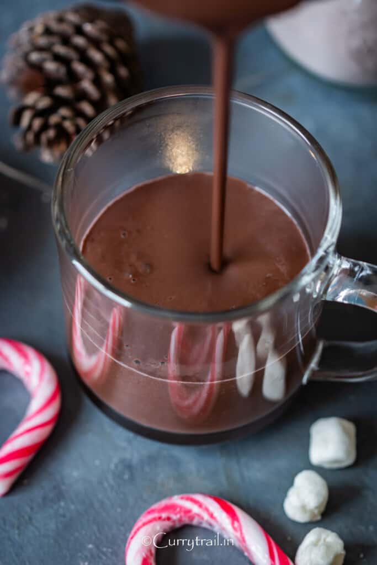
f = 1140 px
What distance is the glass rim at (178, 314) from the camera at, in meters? Around 0.321 m
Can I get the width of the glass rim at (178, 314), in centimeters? Around 8.5 cm
